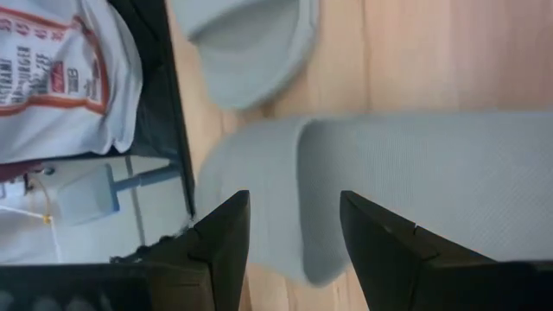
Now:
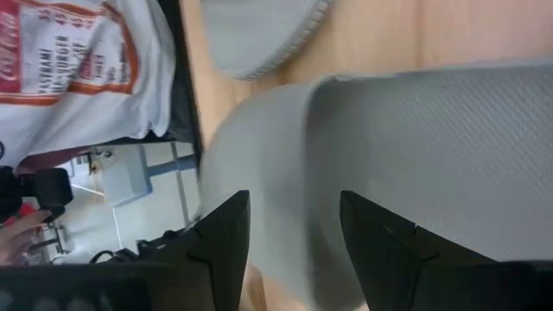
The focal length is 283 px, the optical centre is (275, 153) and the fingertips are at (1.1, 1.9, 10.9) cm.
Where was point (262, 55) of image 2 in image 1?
[253, 93]
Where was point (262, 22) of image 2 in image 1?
[251, 66]
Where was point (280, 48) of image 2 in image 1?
[268, 89]
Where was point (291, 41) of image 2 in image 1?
[277, 84]
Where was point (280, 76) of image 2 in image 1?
[263, 110]
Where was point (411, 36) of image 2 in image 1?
[363, 87]
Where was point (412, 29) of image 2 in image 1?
[363, 82]
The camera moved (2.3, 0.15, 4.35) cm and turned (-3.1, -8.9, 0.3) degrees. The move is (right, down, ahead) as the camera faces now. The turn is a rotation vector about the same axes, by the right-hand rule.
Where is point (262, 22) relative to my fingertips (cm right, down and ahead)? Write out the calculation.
In image 1: (251, 66)
Lens distortion: small
With the camera's turn undone = (251, 66) rotated by (3.1, 8.9, -0.3) degrees = (295, 49)
Parallax in x = 295 - 262 = 33 px
Pixels from centre = 295 - 275 = 20 px
Depth = (focal length · move right - pixels from centre · move ahead) / parallax = (283 · 2.3 - 20 · 4.35) / 33 = (650.9 - 87) / 33 = 563.9 / 33 = 17.1 cm
Right of the camera = (x - centre x) · depth / focal length = (262 - 275) · 17.1 / 283 = -0.8 cm
Down from the camera = (y - centre y) · depth / focal length = (22 - 153) · 17.1 / 283 = -7.9 cm
From the fingertips = (right, down, depth) - fingertips = (-0.8, -7.9, 17.1) - (1.1, 1.9, 10.9) = (-1.9, -9.8, 6.2) cm
Between the fingers? no
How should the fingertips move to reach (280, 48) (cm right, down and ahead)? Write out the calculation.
In image 1: (268, 89)
Lens distortion: small
With the camera's turn undone = (268, 89) rotated by (3.1, 8.9, -0.3) degrees = (312, 72)
Parallax in x = 312 - 280 = 32 px
Pixels from centre = 312 - 275 = 37 px
Depth = (focal length · move right - pixels from centre · move ahead) / parallax = (283 · 2.3 - 37 · 4.35) / 32 = (650.9 - 160.95) / 32 = 489.95 / 32 = 15.3 cm
Right of the camera = (x - centre x) · depth / focal length = (280 - 275) · 15.3 / 283 = 0.3 cm
Down from the camera = (y - centre y) · depth / focal length = (48 - 153) · 15.3 / 283 = -5.7 cm
From the fingertips = (right, down, depth) - fingertips = (0.3, -5.7, 15.3) - (1.1, 1.9, 10.9) = (-0.8, -7.6, 4.4) cm
Between the fingers? no
